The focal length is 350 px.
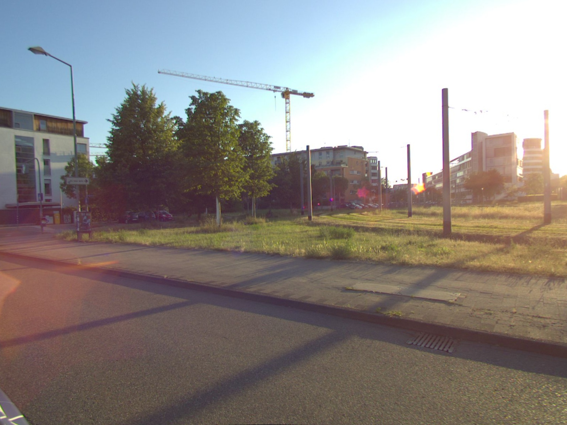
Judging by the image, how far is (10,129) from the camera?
4524 cm

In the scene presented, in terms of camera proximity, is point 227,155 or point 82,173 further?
point 82,173

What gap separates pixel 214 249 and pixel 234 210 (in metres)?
63.3

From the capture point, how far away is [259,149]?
3021cm

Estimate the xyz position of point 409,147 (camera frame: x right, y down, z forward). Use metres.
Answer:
(10.97, -5.51, 31.49)

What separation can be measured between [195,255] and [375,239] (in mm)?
7609

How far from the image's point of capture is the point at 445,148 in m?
16.1

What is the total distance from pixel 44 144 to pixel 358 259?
54430mm

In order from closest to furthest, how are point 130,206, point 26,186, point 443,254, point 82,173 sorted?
1. point 443,254
2. point 130,206
3. point 82,173
4. point 26,186

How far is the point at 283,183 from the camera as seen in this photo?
141 feet

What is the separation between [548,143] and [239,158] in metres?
17.7

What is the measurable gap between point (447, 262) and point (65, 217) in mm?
46617

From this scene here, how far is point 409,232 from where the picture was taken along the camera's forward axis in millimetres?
17731

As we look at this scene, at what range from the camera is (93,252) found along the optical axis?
40.3 feet

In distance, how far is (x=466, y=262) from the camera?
25.7ft

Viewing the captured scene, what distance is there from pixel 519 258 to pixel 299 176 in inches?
1653

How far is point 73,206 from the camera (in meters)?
51.3

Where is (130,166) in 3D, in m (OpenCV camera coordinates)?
(-11.20, -3.25, 25.34)

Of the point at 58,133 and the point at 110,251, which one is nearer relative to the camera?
the point at 110,251

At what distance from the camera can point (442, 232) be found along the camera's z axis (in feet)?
55.3

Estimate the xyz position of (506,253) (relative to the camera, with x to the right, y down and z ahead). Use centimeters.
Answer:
(633, 113, 1035)

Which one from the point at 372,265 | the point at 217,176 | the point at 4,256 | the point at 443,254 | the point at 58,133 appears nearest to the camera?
the point at 372,265

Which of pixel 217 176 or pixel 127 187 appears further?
pixel 127 187
